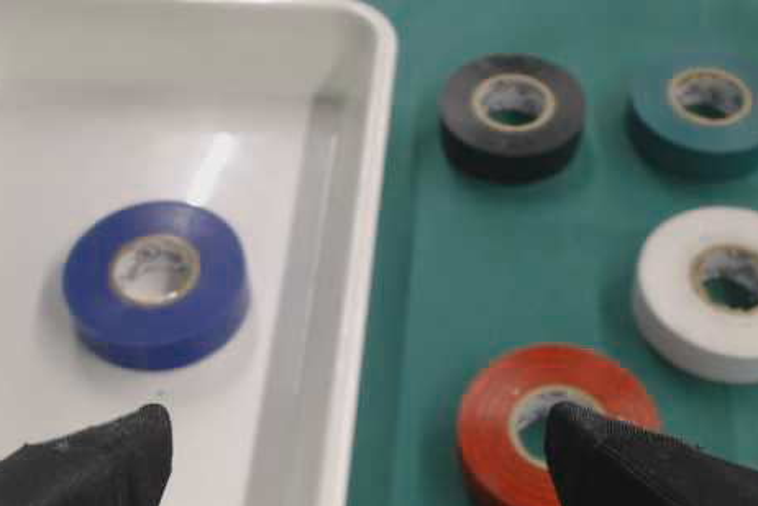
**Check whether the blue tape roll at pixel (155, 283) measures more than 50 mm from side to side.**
yes

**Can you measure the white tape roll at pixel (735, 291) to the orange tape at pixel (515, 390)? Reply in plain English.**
My estimate is 116 mm.

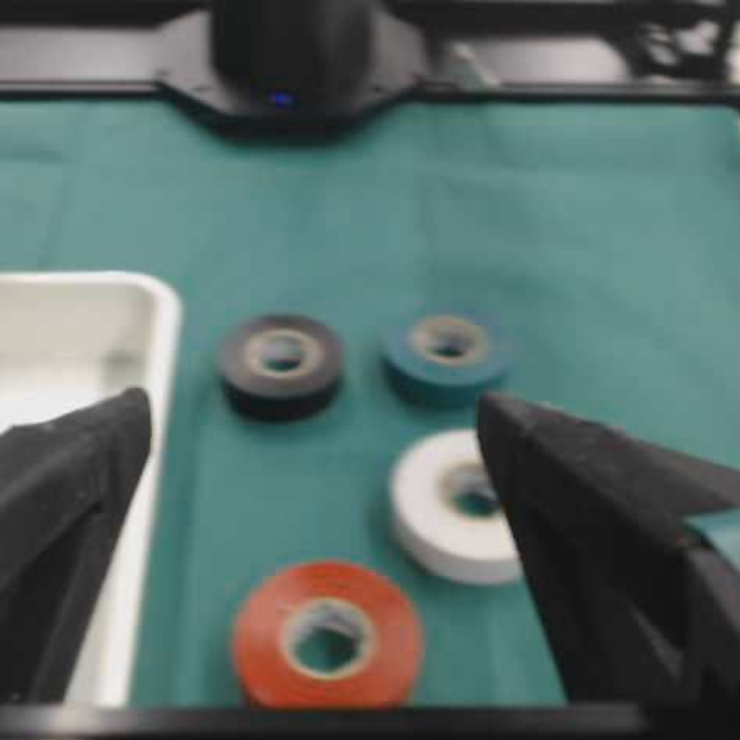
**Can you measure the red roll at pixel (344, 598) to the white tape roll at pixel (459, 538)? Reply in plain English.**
My estimate is 59 mm.

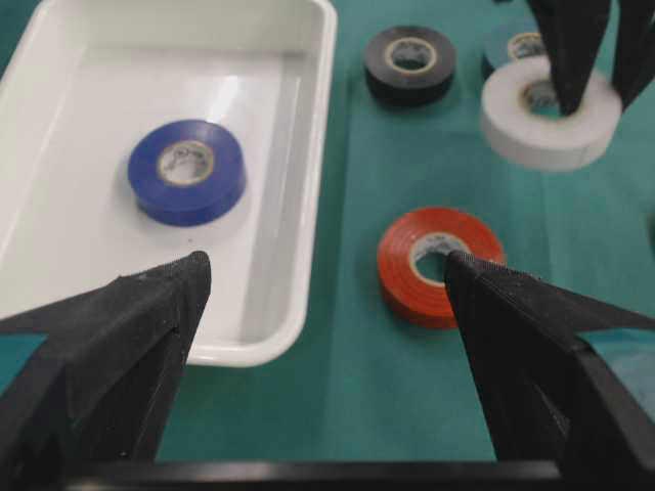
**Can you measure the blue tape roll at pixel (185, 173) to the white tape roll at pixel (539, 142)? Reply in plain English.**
My estimate is 233 mm.

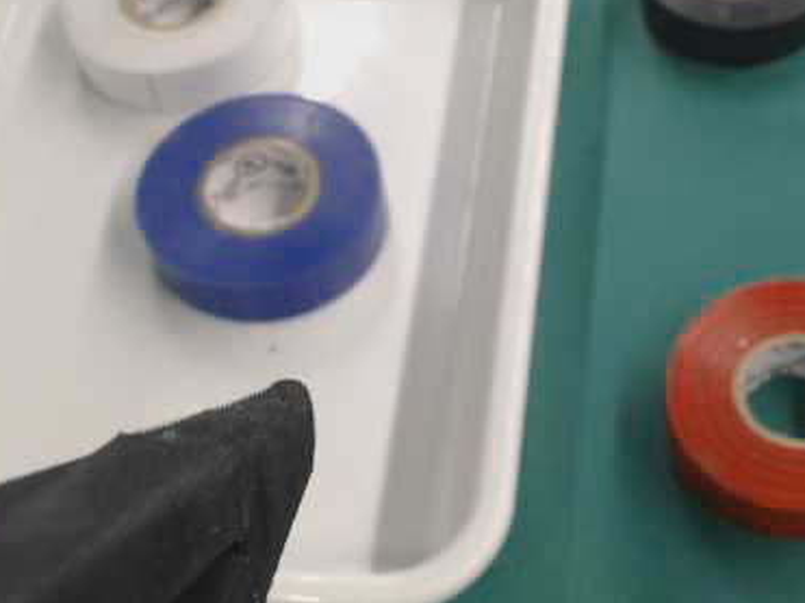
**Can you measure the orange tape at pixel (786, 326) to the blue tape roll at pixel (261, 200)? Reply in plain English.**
My estimate is 170 mm.

